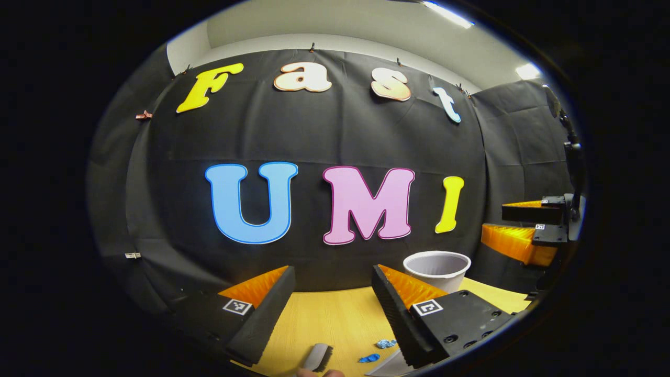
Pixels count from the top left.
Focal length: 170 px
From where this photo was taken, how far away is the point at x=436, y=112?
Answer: 62.5 cm.
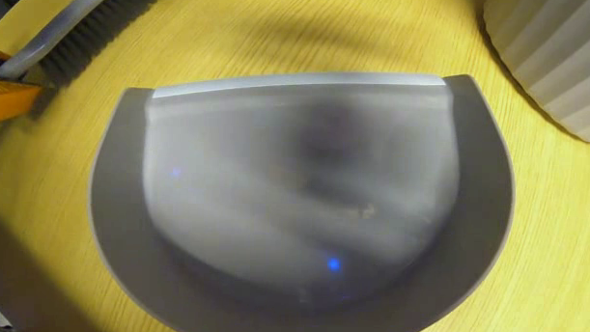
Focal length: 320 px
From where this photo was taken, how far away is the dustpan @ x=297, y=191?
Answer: 15.7 cm.
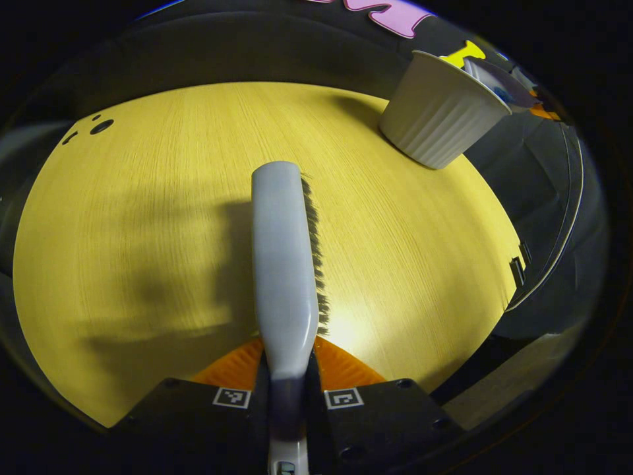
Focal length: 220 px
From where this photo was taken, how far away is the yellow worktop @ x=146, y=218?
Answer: 16.3 cm.
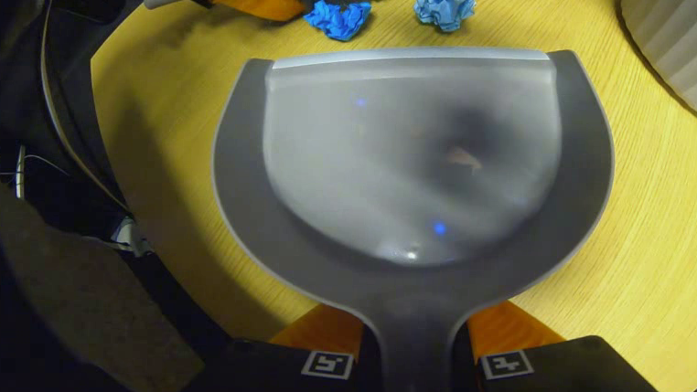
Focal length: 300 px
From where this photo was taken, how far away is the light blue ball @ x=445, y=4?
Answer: 14.5 cm.
